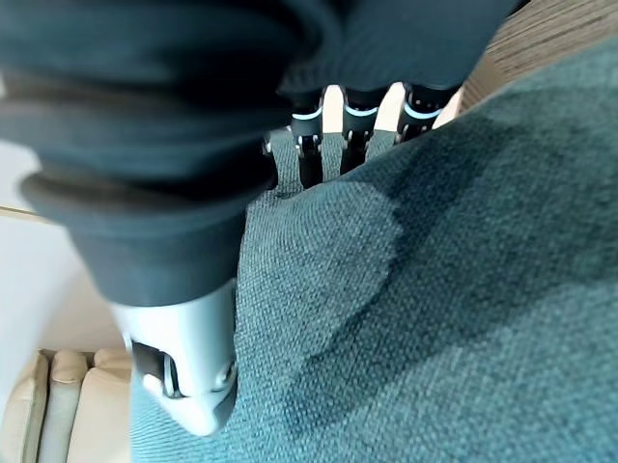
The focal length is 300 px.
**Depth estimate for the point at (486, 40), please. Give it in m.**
0.069

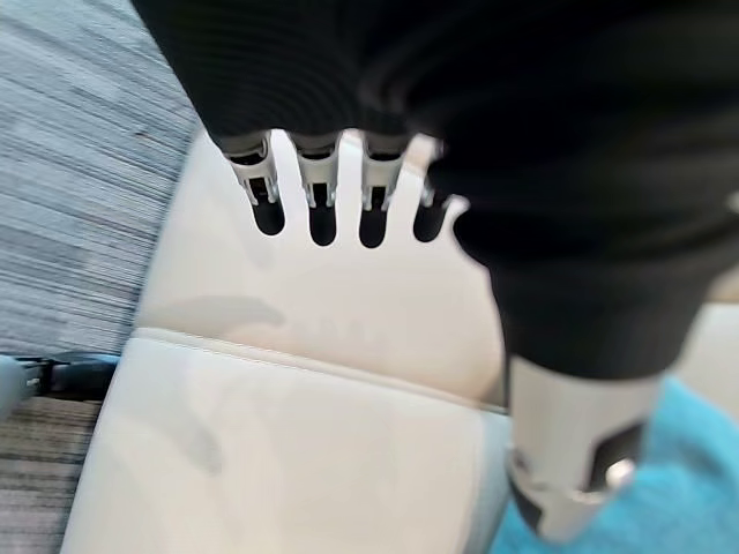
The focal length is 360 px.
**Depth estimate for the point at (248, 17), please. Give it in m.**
0.058

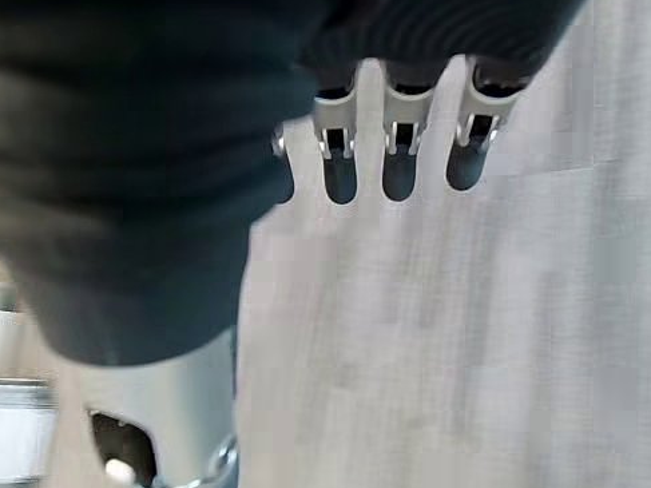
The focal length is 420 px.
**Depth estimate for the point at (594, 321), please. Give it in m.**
0.562

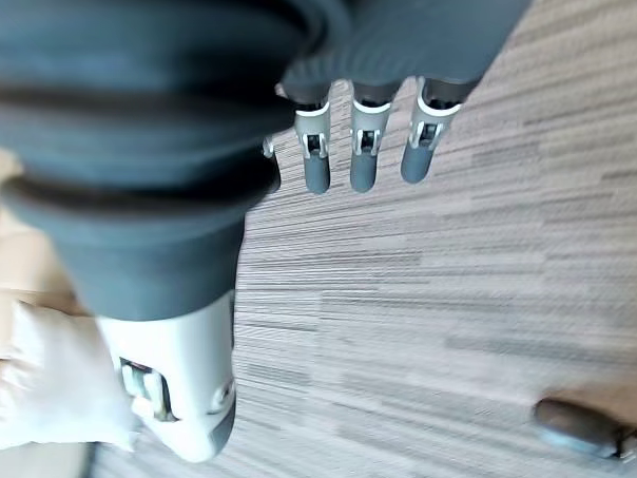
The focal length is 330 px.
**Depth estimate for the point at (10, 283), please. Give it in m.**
0.963

